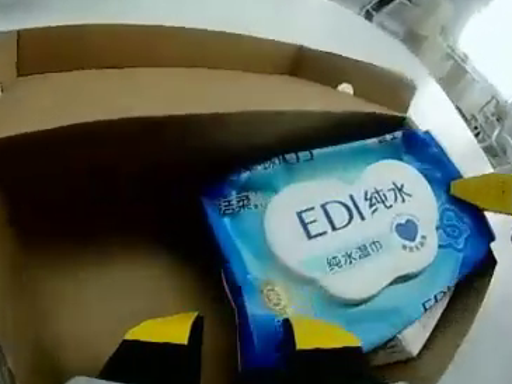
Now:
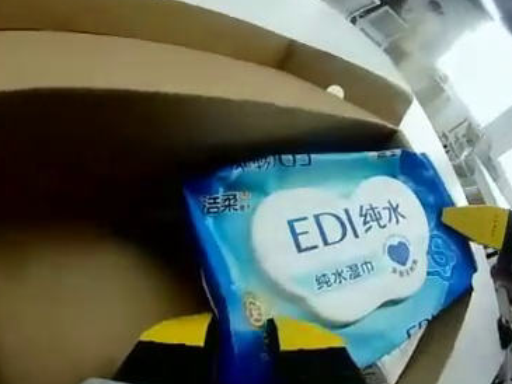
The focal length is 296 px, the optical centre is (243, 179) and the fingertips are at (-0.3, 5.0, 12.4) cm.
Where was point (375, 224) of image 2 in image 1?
[381, 206]
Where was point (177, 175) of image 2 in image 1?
[195, 183]
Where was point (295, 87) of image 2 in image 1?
[304, 91]
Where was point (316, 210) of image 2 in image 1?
[322, 200]
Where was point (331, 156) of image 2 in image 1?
[333, 148]
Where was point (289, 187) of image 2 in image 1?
[296, 182]
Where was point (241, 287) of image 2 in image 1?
[257, 276]
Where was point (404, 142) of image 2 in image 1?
[412, 126]
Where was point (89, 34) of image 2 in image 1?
[107, 69]
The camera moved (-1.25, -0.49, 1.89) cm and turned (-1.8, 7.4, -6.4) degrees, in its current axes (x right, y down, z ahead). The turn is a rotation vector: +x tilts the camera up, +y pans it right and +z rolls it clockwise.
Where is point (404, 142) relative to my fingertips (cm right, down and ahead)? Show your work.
Same point in image 1: (412, 126)
Lens distortion: too large to triangulate
Depth by eye: about 21.3 cm
Right of the camera: about 13.0 cm
Down from the camera: about -3.0 cm
Offset = (right, down, depth) - fingertips = (13.0, -3.0, 21.3) - (-0.3, 5.0, 12.4) = (13.3, -8.0, 8.9) cm
Between the fingers? no
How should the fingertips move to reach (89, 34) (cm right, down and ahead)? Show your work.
Same point in image 1: (107, 69)
Lens distortion: too large to triangulate
Depth by eye: about 17.5 cm
Right of the camera: about -11.3 cm
Down from the camera: about -10.6 cm
Offset = (right, down, depth) - fingertips = (-11.3, -10.6, 17.5) - (-0.3, 5.0, 12.4) = (-11.0, -15.6, 5.1) cm
Between the fingers? no
